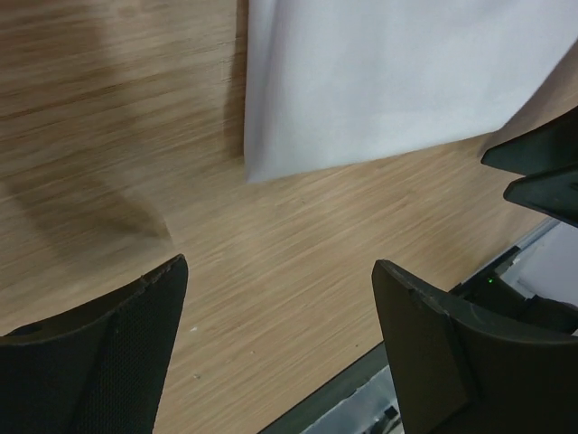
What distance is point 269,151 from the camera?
0.14 meters

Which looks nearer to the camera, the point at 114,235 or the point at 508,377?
the point at 508,377

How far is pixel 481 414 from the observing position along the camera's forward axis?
0.232 feet

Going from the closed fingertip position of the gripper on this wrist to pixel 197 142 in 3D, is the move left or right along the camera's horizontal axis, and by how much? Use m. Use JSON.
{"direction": "left", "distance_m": 0.031}

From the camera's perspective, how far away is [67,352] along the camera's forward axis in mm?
65

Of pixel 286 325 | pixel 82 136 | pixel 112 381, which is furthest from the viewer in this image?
pixel 286 325

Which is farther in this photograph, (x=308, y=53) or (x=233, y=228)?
(x=233, y=228)

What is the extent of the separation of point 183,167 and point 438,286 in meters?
0.43

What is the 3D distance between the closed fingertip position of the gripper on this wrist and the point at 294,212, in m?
0.05

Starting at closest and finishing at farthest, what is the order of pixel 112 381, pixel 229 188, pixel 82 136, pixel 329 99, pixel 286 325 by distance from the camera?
pixel 112 381, pixel 82 136, pixel 329 99, pixel 229 188, pixel 286 325

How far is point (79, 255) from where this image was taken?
0.13 m

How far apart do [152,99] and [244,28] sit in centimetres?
3.9

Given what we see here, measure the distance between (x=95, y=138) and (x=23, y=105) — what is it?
20 mm

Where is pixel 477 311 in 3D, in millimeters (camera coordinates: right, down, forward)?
(46, 23, 87)

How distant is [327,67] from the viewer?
4.94 inches

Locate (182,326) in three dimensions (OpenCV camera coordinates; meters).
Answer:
(-0.060, 0.060, 0.197)

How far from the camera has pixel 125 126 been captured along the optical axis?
11.4 centimetres

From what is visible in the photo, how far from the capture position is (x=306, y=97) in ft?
0.42

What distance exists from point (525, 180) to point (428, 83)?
126 millimetres

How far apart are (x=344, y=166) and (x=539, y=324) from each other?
47.9 cm

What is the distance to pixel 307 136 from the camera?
5.49 inches

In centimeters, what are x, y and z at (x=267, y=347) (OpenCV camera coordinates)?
(-1.7, 10.1, 27.7)

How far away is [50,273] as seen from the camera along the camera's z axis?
130mm

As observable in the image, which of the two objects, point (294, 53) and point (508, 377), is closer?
point (508, 377)

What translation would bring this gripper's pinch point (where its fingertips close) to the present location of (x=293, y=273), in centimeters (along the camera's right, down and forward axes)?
(0.6, 1.7, 8.2)

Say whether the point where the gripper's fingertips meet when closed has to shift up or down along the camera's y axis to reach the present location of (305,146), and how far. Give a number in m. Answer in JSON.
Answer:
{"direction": "up", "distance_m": 0.047}

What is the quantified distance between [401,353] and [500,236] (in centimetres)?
47.9
